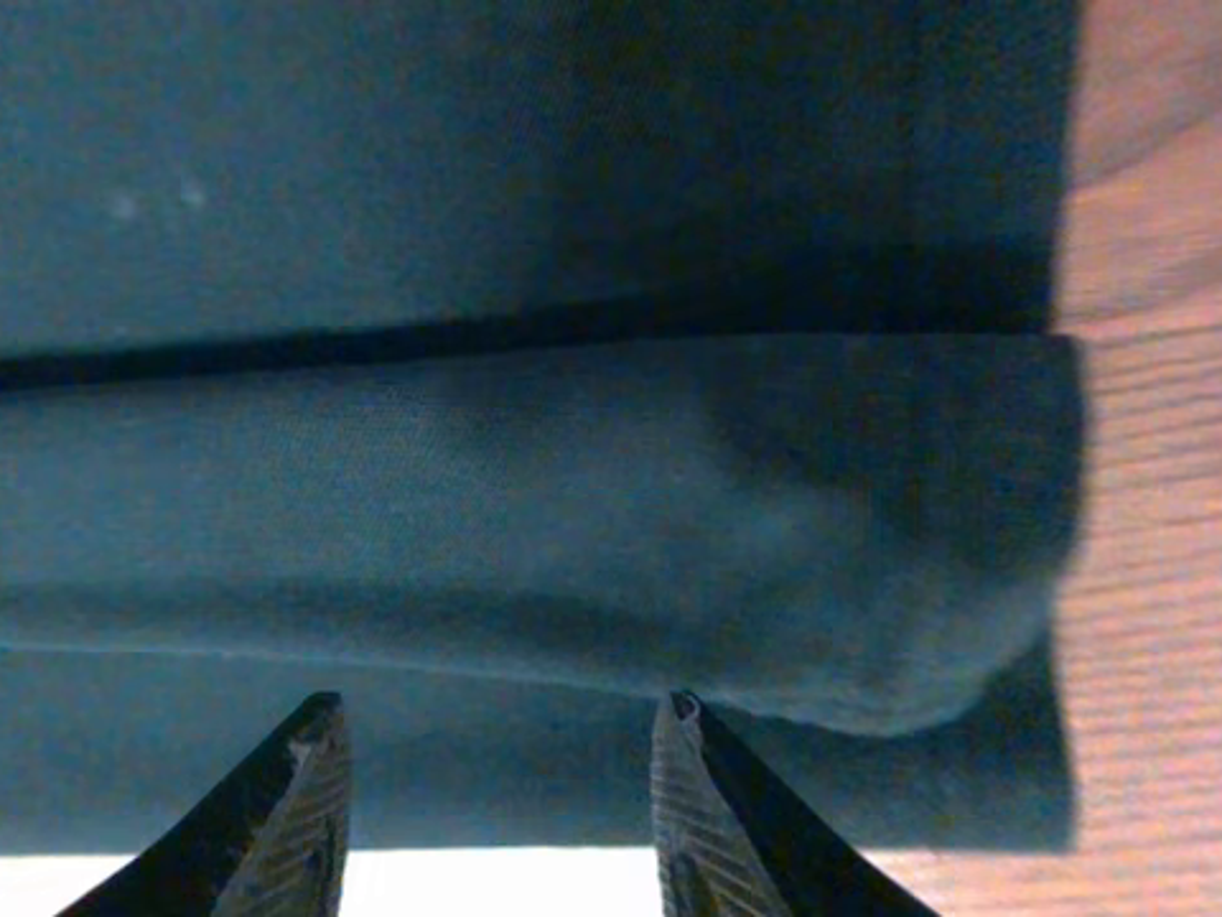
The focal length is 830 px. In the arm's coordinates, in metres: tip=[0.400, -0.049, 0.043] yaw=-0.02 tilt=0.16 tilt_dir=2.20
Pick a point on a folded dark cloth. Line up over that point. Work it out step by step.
Folded dark cloth: at (408, 513)
Going straight down, the gripper lands at: (526, 576)
Error right in the picture ≈ -0.020 m
Error up in the picture ≈ 0.011 m
Picture right, in the arm's axes = (cos(yaw), sin(yaw)) = (cos(-0.02), sin(-0.02)) = (1.000, -0.020)
Picture up, in the arm's axes = (-sin(yaw), cos(yaw)) = (0.020, 1.000)
Move = error right * picture right + error up * picture up = -0.020 * (1.000, -0.020) + 0.011 * (0.020, 1.000) = (-0.020, 0.011) m
Goal = tip + move = (0.400, -0.049) + (-0.020, 0.011) = (0.380, -0.038) m
Distance to move = sqrt((-0.020)^2 + 0.011^2) = 0.023 m
Lined up before moving (within 0.02 m)? 0.023 >= 0.02, so no
